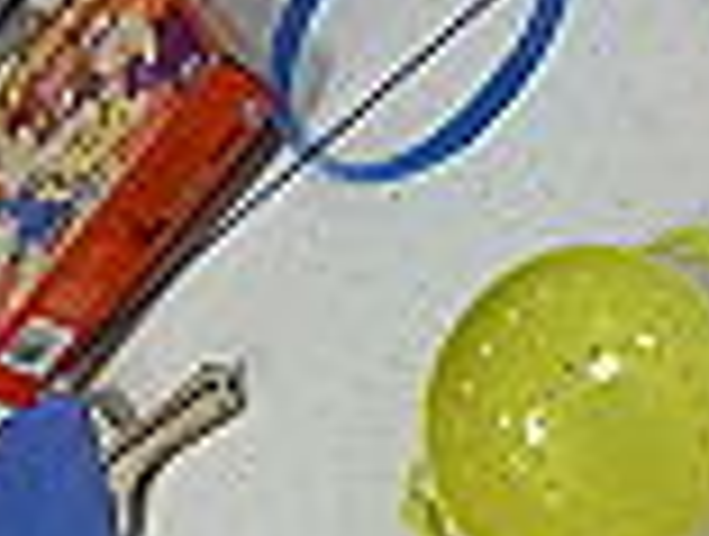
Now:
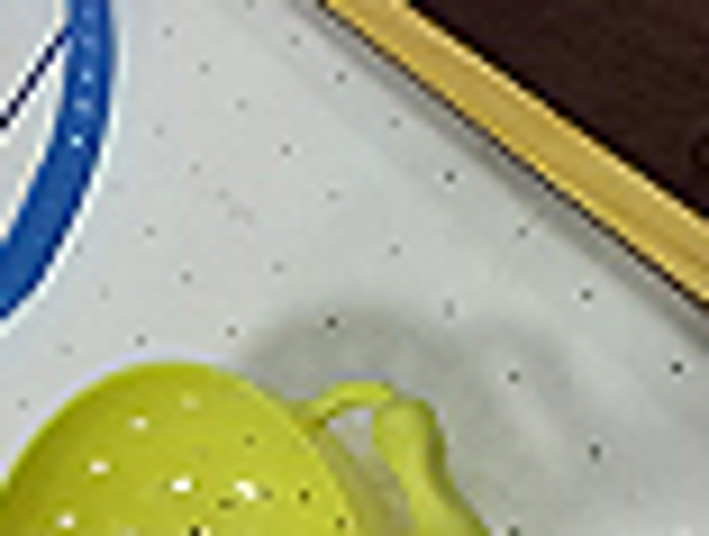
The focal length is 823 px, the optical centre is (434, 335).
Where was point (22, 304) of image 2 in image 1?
[455, 154]
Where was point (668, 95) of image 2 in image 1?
out of view
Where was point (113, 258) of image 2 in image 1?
[538, 136]
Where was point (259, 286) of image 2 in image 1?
[652, 177]
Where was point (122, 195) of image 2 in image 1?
[555, 92]
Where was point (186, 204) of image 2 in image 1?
[606, 108]
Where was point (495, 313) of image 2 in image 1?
out of view
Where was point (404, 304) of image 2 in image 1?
out of view
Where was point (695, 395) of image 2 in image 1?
out of view
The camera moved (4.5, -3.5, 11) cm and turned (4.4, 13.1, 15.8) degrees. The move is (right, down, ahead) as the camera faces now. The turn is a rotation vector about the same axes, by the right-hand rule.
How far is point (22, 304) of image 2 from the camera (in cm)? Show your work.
Match in image 1: (455, 154)
Lens distortion: small
With the camera's turn undone = (455, 154) rotated by (-4.4, -13.1, -15.8) degrees = (225, 242)
Shift in x = 225 - 22 = 203 px
Pixels from centre = 225 - 434 = -209 px
Depth = (focal length * move right - pixels from centre * move ahead) / shift = (823 * 4.5 - (-209) * 11) / 203 = (3703.5 - (-2299)) / 203 = 6002.5 / 203 = 29.6 cm
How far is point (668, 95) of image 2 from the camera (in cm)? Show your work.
Match in image 1: out of view, so can't triangulate
Depth by eye: about 100.7 cm
